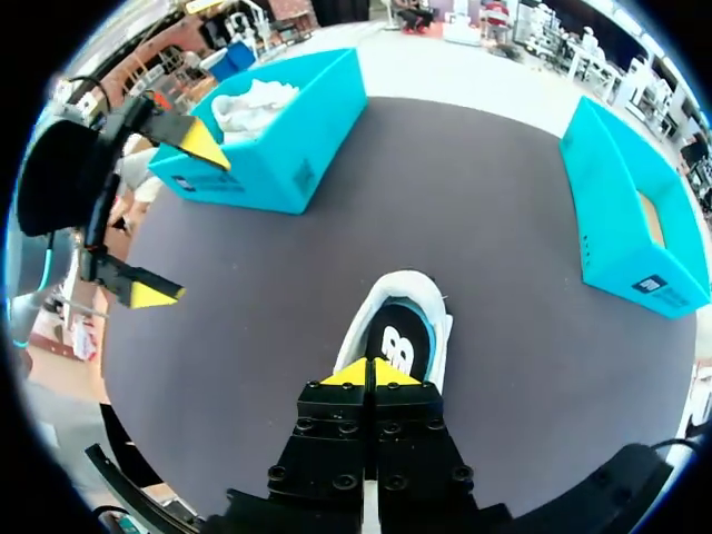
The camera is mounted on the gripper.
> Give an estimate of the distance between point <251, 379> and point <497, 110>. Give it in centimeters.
I'd say 64.8 centimetres.
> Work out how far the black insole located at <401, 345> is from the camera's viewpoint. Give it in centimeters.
Its depth is about 16.4 centimetres.
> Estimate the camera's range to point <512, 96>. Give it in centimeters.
32.7 centimetres from the camera.
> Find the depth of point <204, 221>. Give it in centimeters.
It's roughly 35.3 centimetres from the lens.
